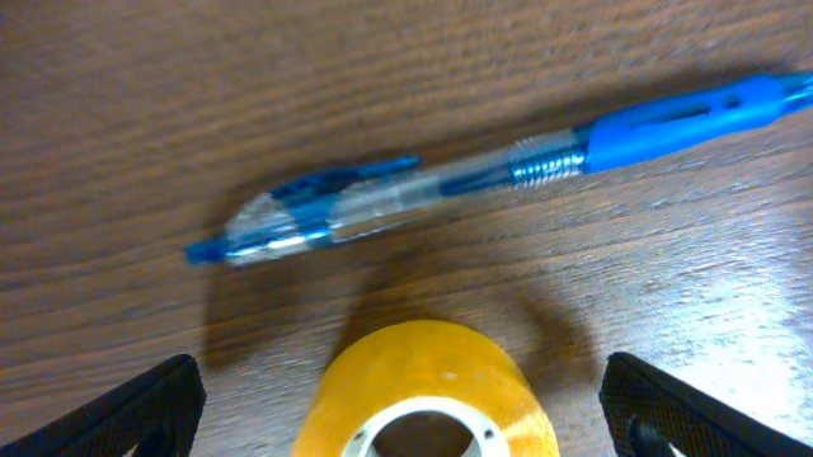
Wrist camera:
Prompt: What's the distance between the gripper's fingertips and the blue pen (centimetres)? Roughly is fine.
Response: 4 centimeters.

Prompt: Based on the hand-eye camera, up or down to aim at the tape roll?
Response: Up.

